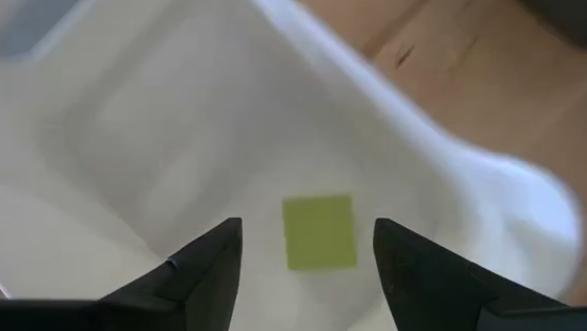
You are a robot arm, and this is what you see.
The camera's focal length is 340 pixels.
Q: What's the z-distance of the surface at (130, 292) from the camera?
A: 0.059 m
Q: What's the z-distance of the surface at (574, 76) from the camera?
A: 0.176 m
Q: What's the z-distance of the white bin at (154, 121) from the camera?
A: 0.182 m
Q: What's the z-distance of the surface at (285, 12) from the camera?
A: 0.142 m
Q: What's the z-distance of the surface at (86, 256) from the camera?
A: 0.142 m
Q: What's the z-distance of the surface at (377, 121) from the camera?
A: 0.179 m
